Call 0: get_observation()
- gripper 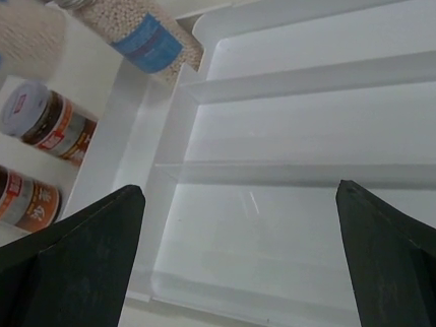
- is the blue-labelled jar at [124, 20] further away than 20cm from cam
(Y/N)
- Y.
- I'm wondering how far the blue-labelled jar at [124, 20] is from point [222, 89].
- 10.2cm.
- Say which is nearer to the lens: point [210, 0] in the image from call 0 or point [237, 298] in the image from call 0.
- Point [237, 298] in the image from call 0.
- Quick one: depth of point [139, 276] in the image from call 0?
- 33.6cm.
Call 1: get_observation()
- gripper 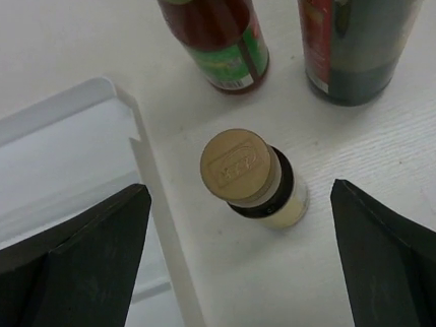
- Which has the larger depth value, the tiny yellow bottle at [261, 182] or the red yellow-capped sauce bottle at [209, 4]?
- The red yellow-capped sauce bottle.
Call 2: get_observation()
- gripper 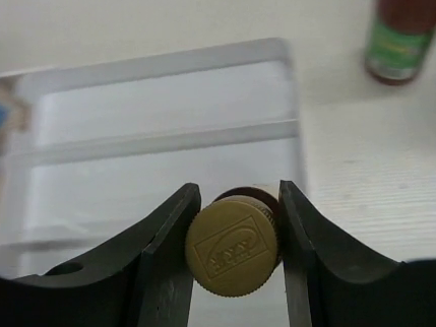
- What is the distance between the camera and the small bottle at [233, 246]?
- 11.0cm.
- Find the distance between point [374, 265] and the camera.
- 7.1cm.
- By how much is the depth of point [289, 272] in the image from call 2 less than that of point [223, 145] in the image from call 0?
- 23.7cm.
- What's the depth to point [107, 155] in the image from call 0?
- 41.5cm.
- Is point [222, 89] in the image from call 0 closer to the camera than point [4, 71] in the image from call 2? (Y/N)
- Y.
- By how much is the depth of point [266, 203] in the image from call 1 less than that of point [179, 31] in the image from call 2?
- 23.6cm.
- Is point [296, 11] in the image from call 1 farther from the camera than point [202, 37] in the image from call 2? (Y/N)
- N.
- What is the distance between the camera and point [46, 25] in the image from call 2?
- 46.2cm.
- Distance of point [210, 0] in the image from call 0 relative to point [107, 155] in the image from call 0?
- 21.3cm.
